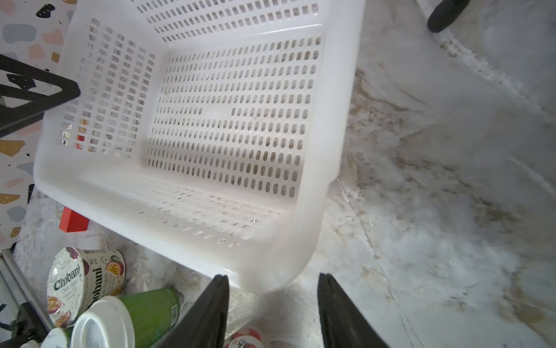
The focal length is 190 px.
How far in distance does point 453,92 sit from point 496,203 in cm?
8.7

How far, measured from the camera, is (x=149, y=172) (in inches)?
11.72

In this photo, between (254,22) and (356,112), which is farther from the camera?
(254,22)

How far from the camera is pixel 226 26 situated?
0.825 ft

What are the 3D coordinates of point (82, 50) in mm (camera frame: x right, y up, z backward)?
(-238, 142, -242)

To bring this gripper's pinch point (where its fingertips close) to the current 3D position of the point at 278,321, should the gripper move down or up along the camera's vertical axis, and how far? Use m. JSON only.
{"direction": "down", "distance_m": 0.088}

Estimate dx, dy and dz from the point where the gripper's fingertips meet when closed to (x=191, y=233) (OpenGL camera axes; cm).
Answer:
(-5.8, 1.2, -4.2)

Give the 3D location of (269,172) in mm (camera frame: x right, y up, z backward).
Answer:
(-5, 1, -216)

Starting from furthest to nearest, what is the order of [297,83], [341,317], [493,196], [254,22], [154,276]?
[154,276] → [254,22] → [297,83] → [493,196] → [341,317]

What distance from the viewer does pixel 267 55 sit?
0.775 feet

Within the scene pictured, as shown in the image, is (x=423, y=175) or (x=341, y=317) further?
(x=423, y=175)

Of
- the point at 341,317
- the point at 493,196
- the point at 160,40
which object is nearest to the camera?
the point at 341,317

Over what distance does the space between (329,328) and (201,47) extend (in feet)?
1.11

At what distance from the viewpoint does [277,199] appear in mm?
206

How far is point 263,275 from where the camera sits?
99 millimetres

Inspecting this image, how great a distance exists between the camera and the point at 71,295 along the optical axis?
0.26 metres

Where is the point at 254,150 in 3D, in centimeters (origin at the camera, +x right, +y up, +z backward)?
(-2.2, 2.5, -22.6)

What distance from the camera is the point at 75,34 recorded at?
0.24m

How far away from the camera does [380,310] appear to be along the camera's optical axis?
16.3 centimetres

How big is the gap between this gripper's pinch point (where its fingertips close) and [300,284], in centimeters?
11.3

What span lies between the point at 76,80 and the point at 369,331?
0.36 m

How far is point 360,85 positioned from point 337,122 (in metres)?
0.13

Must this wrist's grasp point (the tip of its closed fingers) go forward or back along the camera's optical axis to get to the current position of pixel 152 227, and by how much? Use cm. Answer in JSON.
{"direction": "forward", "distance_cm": 4.5}

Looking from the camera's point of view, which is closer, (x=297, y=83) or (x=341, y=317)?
(x=341, y=317)

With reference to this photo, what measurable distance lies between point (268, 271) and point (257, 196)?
0.12 metres

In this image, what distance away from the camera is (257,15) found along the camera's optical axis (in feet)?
0.74

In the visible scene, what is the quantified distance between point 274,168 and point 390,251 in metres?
0.13
